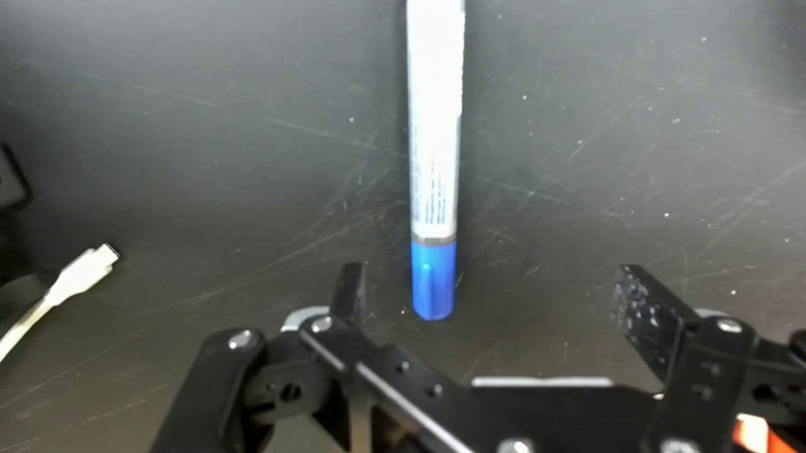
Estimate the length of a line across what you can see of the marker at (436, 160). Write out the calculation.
Real span ≈ 1.8 cm
Endpoints: (409, 160), (459, 160)
Span in pixels = 459 - 409 = 50 px
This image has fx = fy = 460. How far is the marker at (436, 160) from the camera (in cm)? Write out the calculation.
Distance from the camera = focal length * real span / span in pixels = 460 * 1.8 / 50 = 16.6 cm
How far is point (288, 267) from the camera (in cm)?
19.6
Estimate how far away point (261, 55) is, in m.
0.163
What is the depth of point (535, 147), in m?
0.180
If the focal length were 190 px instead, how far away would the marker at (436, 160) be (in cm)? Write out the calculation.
Distance from the camera = focal length * real span / span in pixels = 190 * 1.8 / 50 = 6.8 cm
